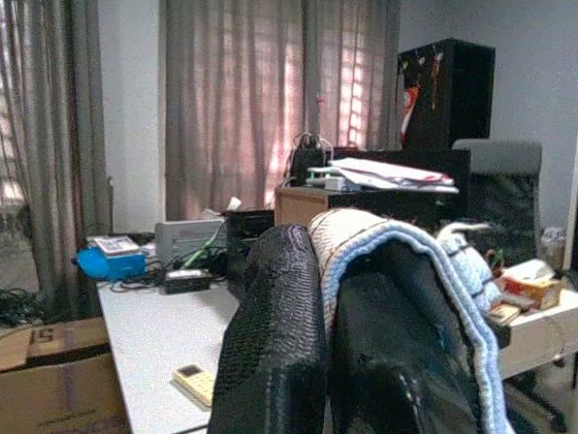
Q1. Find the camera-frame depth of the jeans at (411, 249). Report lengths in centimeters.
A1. ~7.5 centimeters.

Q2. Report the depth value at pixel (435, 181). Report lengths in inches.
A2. ~37.0 inches.

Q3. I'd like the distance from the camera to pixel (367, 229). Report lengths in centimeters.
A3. ~7.6 centimeters.

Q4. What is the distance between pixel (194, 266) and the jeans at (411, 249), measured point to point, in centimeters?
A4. ~145.2 centimeters.

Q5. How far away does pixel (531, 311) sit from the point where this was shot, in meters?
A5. ~1.142 meters.

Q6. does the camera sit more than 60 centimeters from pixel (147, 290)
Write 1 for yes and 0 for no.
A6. 1

